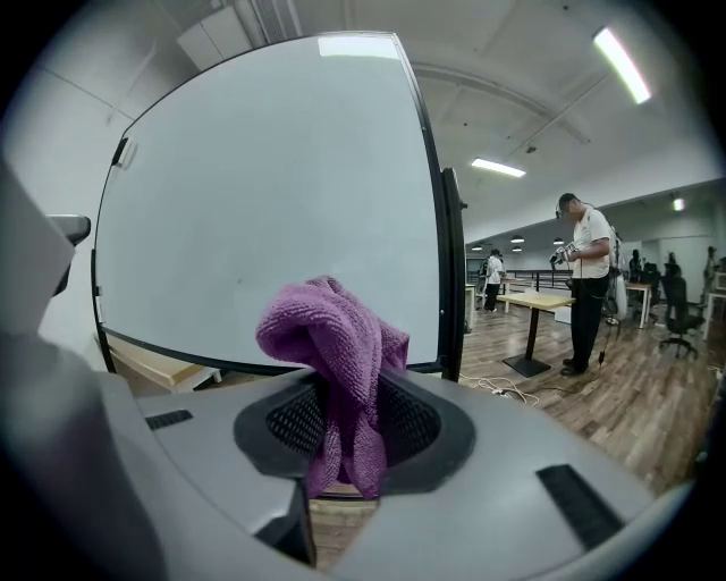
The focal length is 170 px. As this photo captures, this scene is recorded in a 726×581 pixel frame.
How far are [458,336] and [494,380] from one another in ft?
5.780

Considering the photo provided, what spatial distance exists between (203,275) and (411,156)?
1.292ft

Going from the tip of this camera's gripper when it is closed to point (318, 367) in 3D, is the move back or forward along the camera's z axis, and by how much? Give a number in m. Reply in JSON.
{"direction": "back", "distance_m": 0.022}

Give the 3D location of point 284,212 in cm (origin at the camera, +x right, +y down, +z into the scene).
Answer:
(-11.3, -10.7, 22.9)

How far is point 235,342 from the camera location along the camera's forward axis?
23.5cm

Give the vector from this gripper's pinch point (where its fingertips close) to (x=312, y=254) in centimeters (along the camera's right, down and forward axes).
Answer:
(-6.1, -9.6, 12.6)

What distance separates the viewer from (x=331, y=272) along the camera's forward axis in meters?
0.233

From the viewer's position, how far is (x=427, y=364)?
0.239 meters

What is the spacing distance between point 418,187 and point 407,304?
0.575ft

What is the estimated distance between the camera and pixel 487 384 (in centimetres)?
125.8

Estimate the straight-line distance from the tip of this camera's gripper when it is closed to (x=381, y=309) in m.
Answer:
0.137

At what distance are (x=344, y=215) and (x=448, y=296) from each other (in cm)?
19.2

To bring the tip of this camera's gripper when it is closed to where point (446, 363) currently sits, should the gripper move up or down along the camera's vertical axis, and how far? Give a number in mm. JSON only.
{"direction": "down", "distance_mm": 70}

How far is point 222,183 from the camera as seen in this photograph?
0.732 feet

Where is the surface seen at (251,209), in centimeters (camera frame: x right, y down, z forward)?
(-17.1, -11.8, 22.7)

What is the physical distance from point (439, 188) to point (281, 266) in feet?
0.864

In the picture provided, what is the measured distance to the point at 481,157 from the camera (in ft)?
8.499

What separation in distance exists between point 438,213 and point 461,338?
19.4 cm

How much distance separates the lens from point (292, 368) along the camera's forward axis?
230 mm

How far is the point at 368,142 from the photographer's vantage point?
22.5cm

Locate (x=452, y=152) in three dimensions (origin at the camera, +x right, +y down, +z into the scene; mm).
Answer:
(1805, -2638, 2661)

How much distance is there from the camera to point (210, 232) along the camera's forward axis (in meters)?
0.227
